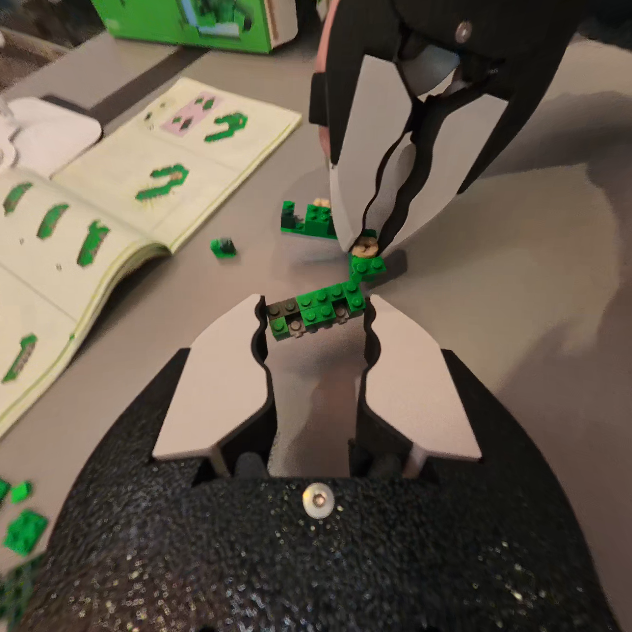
which is nearer, pixel (32, 14) or pixel (502, 262)
Answer: pixel (502, 262)
Give me the range from the camera to pixel (460, 339). [meters]
Answer: 0.18 metres
Less than 0.3 metres between the lens and pixel (493, 310)? Yes or no?
Answer: yes
